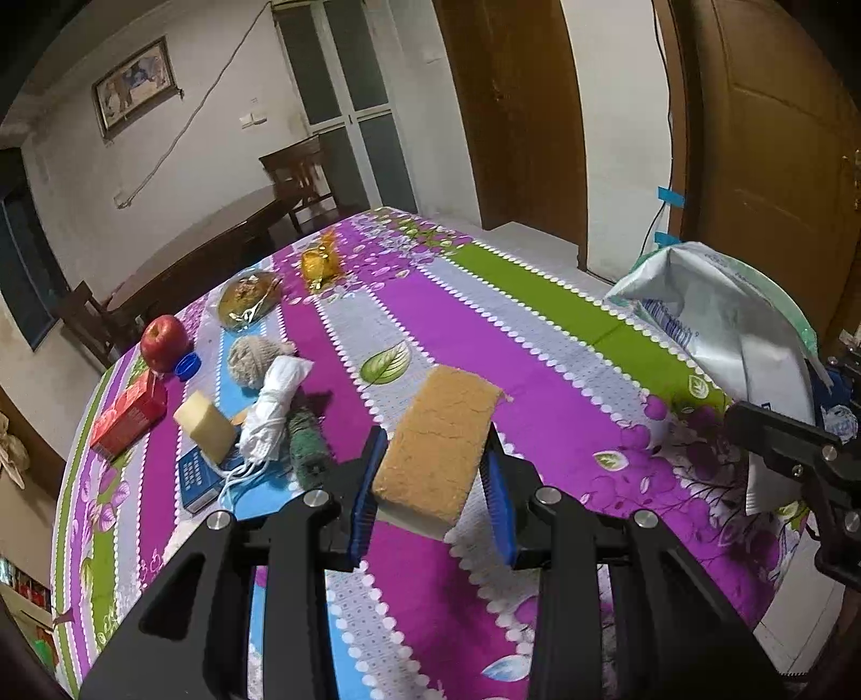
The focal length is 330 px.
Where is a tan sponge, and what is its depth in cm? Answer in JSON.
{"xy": [429, 467], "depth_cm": 9.4}
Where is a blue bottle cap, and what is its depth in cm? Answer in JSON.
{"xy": [186, 368], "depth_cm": 35.1}
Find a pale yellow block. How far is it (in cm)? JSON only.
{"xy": [202, 421], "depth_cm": 18.9}
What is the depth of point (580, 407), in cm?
19.5
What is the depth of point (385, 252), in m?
0.442
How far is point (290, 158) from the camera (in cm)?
174.7
